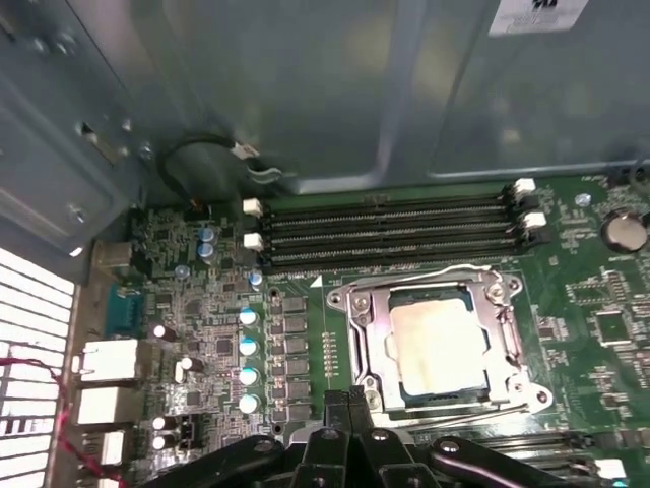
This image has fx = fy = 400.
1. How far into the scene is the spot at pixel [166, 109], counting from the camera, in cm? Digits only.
16.5
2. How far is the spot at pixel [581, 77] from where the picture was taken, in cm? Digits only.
16.6
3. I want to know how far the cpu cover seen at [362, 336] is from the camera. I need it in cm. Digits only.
19.9
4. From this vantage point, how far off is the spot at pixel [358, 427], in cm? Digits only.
12.2
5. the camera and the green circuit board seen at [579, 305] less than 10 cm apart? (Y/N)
N
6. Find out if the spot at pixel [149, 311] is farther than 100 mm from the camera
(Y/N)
Y
